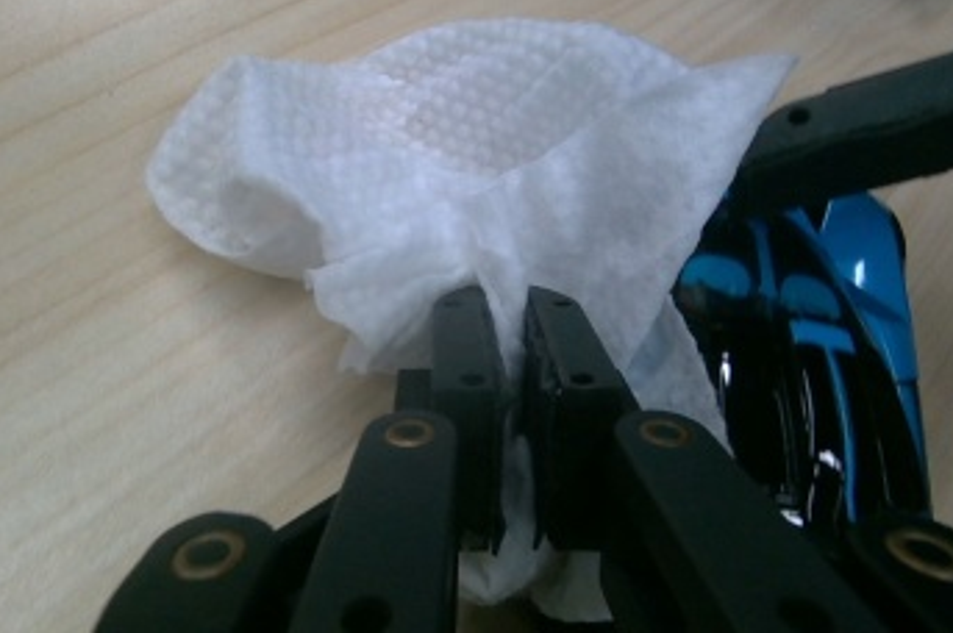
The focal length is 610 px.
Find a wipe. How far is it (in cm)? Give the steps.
Location: (468, 162)
Edge pixels: (164, 138), (694, 236)
Apparent size = √((694 - 164)² + (236 - 138)²) = 539 px
Physical size ≈ 8.4 cm
Distance = focal length · physical size / apparent size = 610 · 8.4 / 539 = 9.5 cm
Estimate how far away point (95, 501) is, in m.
0.09
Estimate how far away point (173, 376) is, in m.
0.10
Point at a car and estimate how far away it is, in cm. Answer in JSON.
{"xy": [832, 370], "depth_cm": 9.2}
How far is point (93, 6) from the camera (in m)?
0.12
